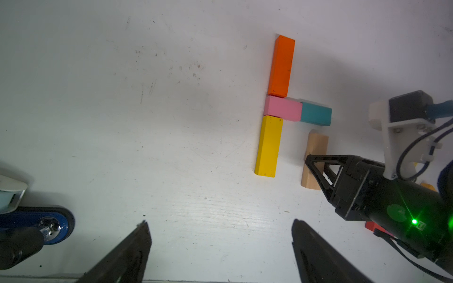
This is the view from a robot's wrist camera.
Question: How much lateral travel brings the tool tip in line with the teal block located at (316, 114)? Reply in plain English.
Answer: 153 mm right to line up with the teal block located at (316, 114).

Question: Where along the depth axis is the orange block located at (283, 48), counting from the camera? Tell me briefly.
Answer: 250 mm from the camera.

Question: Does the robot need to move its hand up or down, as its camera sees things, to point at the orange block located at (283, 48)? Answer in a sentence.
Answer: Shift up, then it points at the orange block located at (283, 48).

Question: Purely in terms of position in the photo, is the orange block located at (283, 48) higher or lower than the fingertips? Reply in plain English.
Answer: In the photo, the orange block located at (283, 48) appears higher than the fingertips.

